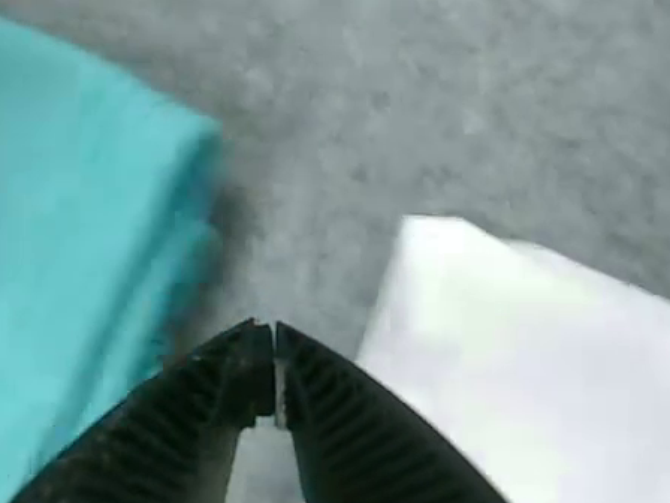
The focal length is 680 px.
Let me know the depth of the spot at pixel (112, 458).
9.4 cm.
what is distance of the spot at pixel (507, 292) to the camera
18.2 cm.
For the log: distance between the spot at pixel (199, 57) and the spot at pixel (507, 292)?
10.2 cm.
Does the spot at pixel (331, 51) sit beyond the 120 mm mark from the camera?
Yes.
